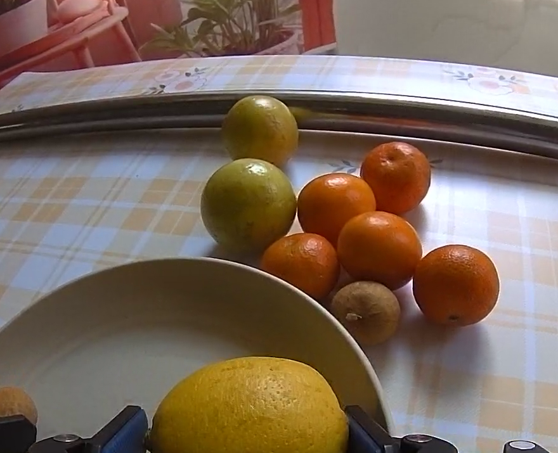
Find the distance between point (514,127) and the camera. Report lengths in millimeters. 274
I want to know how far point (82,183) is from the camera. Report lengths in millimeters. 329
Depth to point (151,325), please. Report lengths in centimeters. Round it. 21
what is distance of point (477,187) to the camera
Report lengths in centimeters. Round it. 27
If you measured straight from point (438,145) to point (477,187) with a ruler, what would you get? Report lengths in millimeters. 47
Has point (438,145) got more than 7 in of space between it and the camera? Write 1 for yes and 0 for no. 1
